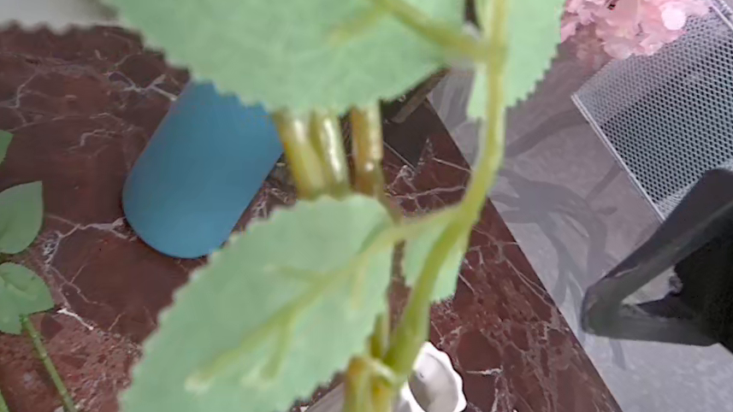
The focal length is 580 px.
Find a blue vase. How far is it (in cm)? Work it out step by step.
Location: (191, 210)
Opposite edges: (149, 141), (248, 204)
Size in the image = sqrt((248 - 149)^2 + (204 - 141)^2) = 117 px
True size ≈ 9.0 cm
Distance = focal length * true size / size in the image = 580 * 9.0 / 117 = 44.6 cm
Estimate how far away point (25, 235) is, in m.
0.406
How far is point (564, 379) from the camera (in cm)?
74.1
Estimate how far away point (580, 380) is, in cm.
75.6
